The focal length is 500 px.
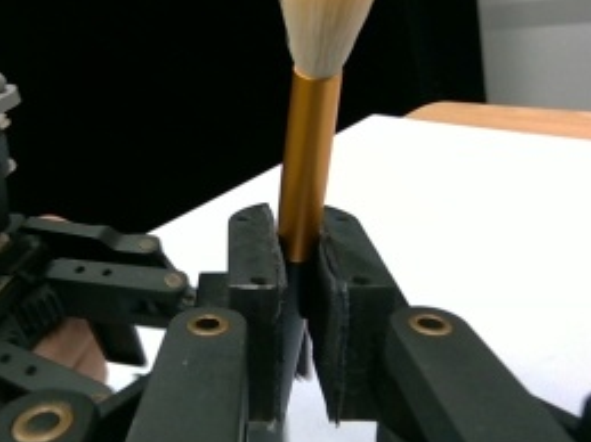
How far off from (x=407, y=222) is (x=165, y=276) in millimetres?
262

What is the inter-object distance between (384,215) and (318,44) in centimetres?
34.4

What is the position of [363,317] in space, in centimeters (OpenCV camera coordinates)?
(1.0, 1.5, 7.9)

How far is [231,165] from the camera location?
3.737ft

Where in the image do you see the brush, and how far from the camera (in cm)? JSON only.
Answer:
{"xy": [306, 149], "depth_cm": 8.5}

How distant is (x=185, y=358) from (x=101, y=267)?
0.119 metres

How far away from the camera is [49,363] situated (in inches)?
5.21

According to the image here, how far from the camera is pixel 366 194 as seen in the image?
453 mm

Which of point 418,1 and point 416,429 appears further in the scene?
point 418,1

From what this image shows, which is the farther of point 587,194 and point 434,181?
point 434,181

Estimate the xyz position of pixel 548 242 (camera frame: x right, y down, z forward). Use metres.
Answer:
(0.157, 0.013, 0.325)

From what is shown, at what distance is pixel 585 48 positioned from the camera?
1416mm

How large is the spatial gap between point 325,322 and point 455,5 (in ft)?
5.125

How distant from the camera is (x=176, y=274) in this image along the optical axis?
0.548 ft

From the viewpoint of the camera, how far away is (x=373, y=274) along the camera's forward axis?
8.2cm

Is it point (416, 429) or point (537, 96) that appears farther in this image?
point (537, 96)

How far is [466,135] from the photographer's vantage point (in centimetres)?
50.0

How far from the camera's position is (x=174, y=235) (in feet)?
1.597
